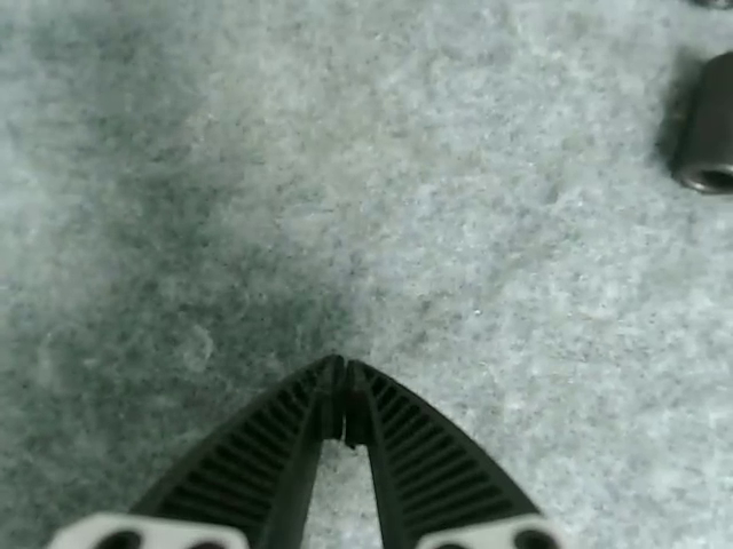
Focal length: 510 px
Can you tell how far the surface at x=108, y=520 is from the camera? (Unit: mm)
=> 70 millimetres
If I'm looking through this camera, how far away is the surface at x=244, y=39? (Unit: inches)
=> 5.7 inches
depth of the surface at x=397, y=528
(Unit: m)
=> 0.079 metres
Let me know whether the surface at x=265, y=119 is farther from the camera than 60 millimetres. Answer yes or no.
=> Yes
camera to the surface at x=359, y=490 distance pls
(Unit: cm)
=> 12.9 centimetres
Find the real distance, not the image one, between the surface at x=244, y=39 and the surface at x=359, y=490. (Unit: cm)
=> 12.6 centimetres
